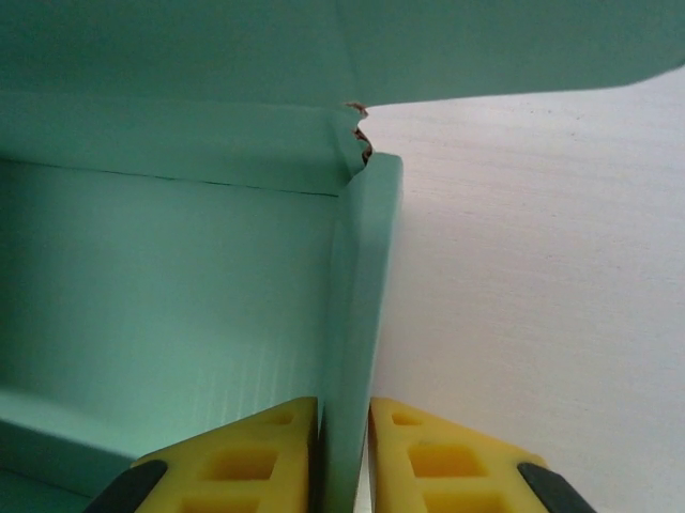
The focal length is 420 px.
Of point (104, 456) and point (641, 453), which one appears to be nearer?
point (641, 453)

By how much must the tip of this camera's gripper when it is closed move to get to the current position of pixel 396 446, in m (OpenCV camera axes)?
(0.008, -0.004, -0.025)

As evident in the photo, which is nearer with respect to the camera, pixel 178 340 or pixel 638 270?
pixel 638 270

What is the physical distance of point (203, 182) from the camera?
0.114m

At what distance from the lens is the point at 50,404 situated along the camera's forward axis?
0.395ft

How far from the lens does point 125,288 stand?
0.118 meters

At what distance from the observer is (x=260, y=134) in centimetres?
10.5

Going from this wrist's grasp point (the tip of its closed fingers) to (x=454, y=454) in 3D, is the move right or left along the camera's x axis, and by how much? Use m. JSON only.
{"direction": "right", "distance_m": 0.018}

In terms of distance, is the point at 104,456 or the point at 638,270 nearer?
the point at 638,270

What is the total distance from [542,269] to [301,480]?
2.81 inches

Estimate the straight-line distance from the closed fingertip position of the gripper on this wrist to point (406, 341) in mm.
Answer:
23

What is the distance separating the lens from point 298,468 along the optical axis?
0.062 meters

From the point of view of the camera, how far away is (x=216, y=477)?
6.5 centimetres

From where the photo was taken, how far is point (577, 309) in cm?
9.6

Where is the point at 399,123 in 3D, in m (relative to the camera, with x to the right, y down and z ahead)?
(0.014, -0.034, 0.107)

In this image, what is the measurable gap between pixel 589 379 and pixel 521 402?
1.6cm

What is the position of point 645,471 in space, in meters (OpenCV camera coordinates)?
(0.067, 0.048, 0.092)

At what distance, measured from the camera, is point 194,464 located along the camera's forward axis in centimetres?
6.3

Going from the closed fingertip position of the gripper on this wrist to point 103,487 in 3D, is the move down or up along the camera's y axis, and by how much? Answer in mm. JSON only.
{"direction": "down", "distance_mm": 30}

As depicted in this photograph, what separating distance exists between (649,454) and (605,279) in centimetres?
4.0

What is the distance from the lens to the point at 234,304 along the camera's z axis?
111mm

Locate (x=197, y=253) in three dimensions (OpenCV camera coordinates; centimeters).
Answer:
(-4.0, -0.1, 11.4)

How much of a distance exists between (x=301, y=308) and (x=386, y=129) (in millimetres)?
51

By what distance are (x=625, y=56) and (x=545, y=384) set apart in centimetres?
7.7
